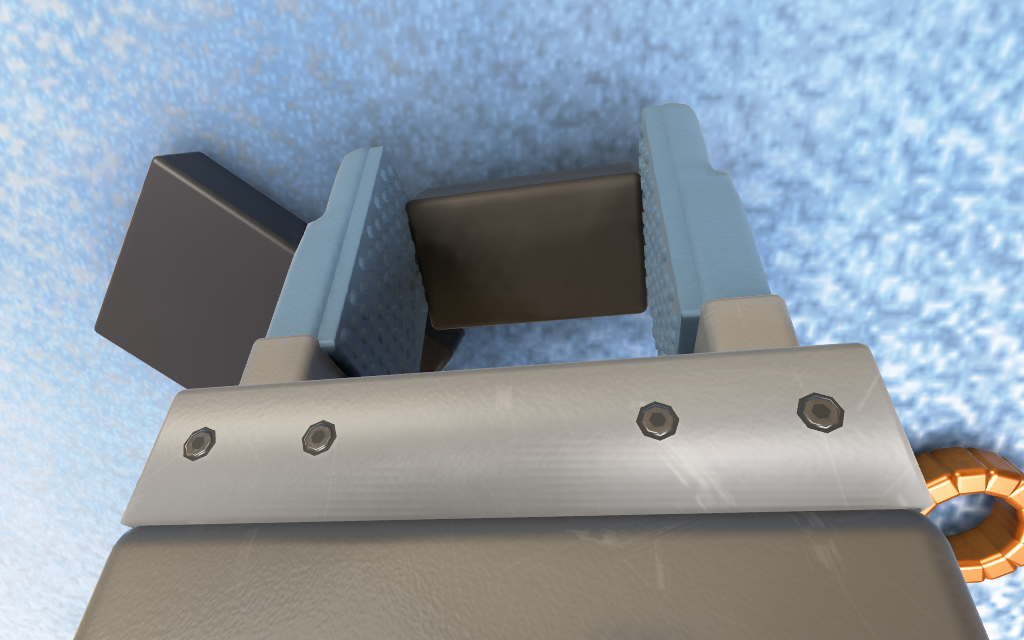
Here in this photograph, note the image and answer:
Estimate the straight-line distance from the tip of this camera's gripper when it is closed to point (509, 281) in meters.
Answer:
0.02

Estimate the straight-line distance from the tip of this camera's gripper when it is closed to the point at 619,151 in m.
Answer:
0.03

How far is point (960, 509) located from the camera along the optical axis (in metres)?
0.15

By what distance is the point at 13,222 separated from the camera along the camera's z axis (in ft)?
0.54

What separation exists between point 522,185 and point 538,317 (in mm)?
32

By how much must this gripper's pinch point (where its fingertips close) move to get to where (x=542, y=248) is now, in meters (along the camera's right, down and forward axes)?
(0.005, 0.014, -0.004)

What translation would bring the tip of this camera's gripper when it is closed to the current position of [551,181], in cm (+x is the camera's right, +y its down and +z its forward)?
(0.6, -0.1, -0.8)

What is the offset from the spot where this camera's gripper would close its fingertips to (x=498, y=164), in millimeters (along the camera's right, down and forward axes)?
(-6, -10, 10)

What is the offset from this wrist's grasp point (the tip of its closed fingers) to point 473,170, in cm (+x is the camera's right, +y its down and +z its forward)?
(-1.3, -0.9, 1.1)

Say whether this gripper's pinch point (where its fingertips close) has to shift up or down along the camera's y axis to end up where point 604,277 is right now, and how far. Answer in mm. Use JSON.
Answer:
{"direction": "down", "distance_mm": 21}

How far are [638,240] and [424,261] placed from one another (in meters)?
0.05

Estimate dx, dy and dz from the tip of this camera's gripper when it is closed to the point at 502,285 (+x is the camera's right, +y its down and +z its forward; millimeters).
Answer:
(-5, 22, 2)

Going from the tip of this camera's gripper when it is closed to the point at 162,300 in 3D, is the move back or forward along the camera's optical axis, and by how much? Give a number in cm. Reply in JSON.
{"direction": "forward", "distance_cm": 1.8}

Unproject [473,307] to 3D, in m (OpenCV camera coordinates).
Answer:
(-0.010, -0.003, 0.133)

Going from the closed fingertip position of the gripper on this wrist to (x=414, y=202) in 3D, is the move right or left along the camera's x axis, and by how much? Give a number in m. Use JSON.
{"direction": "left", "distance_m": 0.025}

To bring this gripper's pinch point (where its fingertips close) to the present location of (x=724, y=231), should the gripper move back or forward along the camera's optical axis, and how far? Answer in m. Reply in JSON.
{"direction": "back", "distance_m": 0.043}

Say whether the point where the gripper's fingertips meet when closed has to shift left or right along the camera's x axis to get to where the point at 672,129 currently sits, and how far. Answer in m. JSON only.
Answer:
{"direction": "right", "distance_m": 0.028}

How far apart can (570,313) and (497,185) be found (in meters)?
0.04

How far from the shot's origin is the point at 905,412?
5.75 inches

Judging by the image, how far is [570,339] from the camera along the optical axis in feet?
0.50
